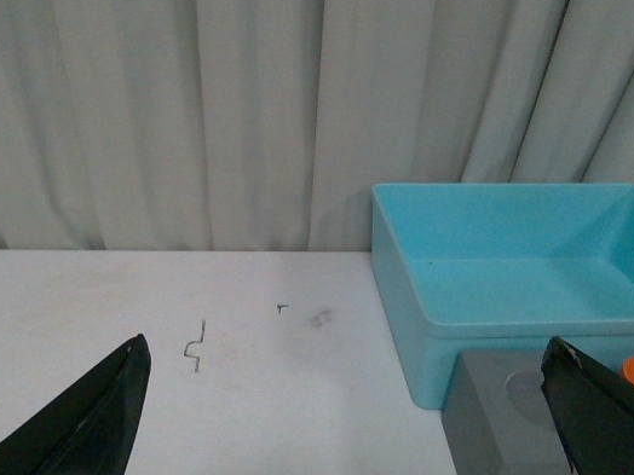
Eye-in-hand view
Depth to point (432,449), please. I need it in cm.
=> 37.4 centimeters
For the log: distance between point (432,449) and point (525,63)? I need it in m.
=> 0.368 meters
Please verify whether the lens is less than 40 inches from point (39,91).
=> Yes
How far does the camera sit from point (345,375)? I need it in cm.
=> 43.4 centimeters
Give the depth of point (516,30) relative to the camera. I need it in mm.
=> 458 millimeters
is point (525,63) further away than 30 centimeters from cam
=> Yes
